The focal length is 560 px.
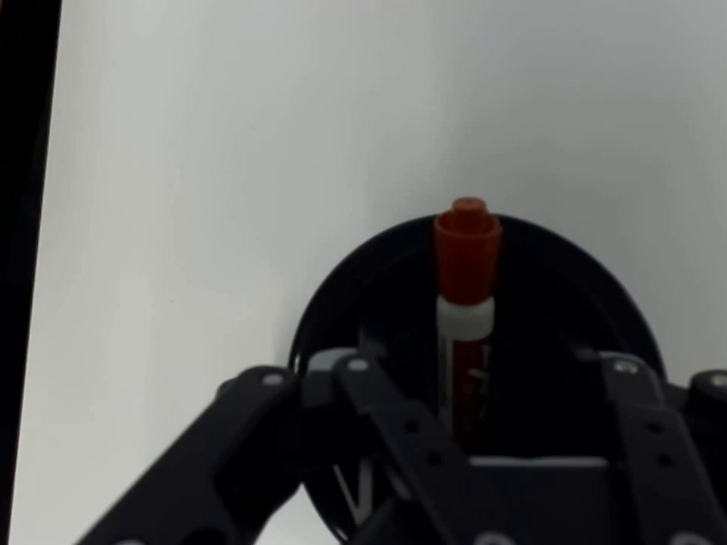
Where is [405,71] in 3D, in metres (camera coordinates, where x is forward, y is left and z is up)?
(0.291, -0.022, 0.105)

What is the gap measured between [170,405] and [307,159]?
135 millimetres

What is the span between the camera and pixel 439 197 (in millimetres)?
270

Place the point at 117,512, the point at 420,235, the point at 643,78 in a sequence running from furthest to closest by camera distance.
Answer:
the point at 643,78, the point at 420,235, the point at 117,512

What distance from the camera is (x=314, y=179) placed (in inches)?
10.92

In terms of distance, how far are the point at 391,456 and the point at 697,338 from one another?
20.9 centimetres

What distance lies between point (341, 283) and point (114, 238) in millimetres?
160

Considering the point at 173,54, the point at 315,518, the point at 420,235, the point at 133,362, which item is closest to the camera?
the point at 420,235

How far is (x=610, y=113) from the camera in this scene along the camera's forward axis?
0.28m

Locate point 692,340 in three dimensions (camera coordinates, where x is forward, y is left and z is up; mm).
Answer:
(243, -142, -29)

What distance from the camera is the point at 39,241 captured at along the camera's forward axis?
28.0cm

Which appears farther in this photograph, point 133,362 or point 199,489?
point 133,362

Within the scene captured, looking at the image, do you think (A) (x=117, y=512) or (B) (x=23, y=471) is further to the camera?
(B) (x=23, y=471)

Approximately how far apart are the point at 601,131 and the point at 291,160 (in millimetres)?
154

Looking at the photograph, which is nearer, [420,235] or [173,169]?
[420,235]

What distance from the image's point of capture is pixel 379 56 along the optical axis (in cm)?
29.5

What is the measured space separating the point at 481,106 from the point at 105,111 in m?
0.20

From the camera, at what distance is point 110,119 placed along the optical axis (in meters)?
0.30

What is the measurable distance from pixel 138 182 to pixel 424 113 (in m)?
0.15

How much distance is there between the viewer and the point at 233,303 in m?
0.26

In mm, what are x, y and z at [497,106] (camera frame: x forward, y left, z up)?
(282, -67, 84)

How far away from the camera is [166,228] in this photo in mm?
275

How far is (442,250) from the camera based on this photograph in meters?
0.14
